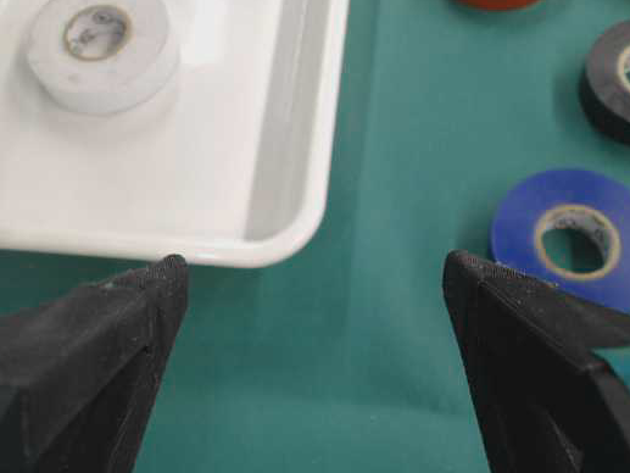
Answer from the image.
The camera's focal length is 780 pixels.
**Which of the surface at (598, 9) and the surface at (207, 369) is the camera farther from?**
The surface at (598, 9)

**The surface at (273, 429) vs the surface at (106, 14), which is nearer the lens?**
The surface at (273, 429)

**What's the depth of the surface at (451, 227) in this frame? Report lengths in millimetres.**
368mm

